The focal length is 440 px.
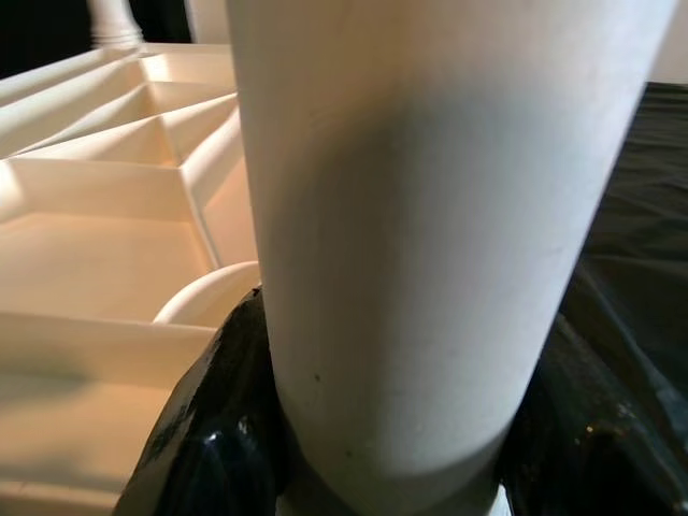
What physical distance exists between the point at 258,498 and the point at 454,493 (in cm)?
2.8

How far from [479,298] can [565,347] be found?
23 millimetres

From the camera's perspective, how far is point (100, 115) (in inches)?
11.46

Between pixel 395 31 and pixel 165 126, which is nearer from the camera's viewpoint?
pixel 395 31

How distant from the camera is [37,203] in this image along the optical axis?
0.748 feet

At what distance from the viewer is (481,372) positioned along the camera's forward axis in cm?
5.2

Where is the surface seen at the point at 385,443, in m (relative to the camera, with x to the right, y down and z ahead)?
(0.005, 0.025, 0.056)

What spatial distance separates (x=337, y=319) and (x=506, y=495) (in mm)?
41

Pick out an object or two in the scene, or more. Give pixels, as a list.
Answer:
- leg (429, 216)

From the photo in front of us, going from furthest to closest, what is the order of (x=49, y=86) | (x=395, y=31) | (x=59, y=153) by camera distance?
(x=49, y=86)
(x=59, y=153)
(x=395, y=31)

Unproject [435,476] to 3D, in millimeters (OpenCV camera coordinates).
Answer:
(12, 30, 59)

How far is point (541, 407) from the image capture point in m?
0.057

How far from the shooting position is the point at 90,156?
9.44 inches

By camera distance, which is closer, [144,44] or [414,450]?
[414,450]

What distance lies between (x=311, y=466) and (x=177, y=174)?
0.186m

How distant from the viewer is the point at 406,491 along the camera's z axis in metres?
0.060

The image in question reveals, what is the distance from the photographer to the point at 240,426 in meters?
0.056

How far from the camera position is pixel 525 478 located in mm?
61
